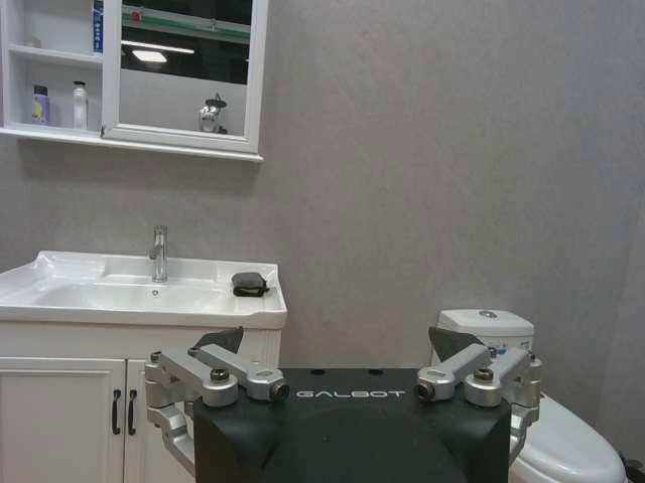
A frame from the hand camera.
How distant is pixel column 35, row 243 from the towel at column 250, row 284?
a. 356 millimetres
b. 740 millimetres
b. 740 millimetres
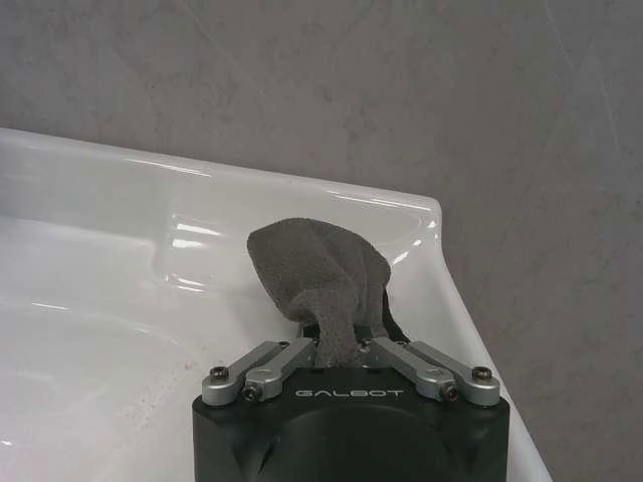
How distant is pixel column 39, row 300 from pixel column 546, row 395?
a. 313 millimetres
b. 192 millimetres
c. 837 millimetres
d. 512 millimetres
d. 512 millimetres
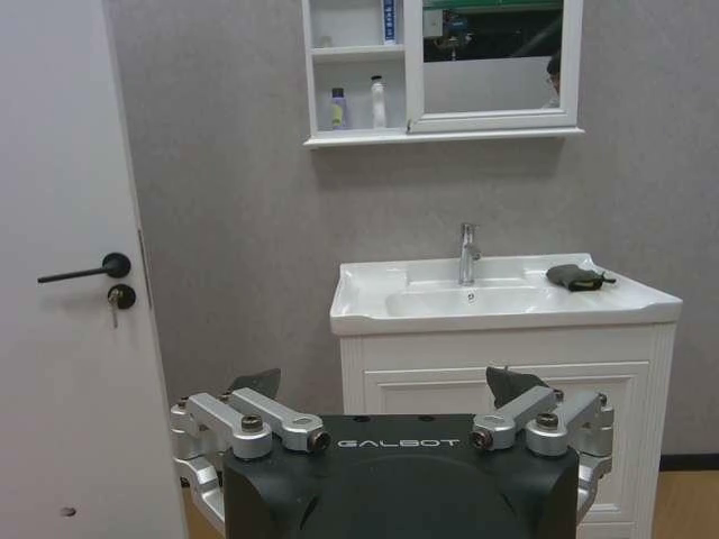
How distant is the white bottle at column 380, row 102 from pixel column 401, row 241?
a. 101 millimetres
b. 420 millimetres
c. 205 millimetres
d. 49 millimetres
b. 420 millimetres
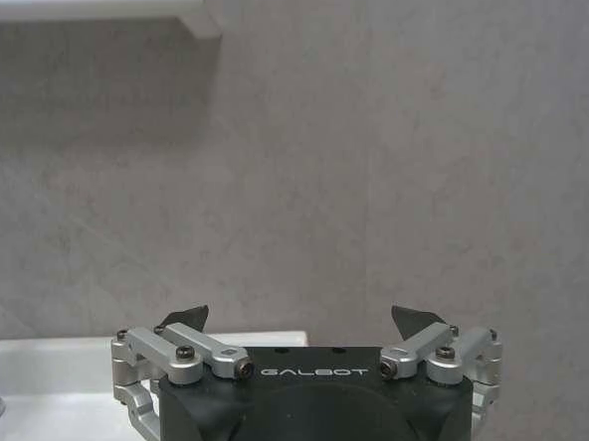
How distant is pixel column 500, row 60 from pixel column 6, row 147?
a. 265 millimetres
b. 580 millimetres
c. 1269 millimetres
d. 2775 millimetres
b. 580 millimetres
